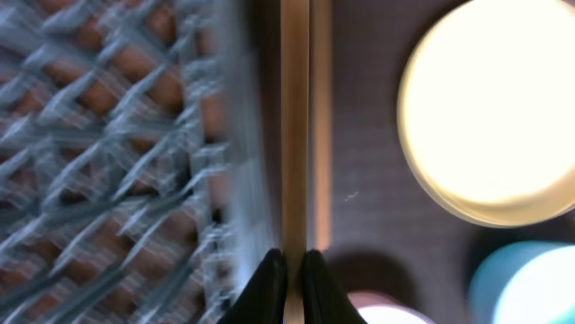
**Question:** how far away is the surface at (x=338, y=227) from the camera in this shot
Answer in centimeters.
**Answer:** 24.4 cm

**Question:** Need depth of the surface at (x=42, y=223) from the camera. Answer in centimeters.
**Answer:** 22.3 cm

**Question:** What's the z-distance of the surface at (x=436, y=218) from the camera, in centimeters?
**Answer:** 25.0 cm

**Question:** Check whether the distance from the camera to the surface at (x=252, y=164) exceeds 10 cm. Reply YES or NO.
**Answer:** YES

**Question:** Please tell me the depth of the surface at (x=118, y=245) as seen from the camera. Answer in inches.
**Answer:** 9.0 in

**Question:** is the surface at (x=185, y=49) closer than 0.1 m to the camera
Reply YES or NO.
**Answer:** NO

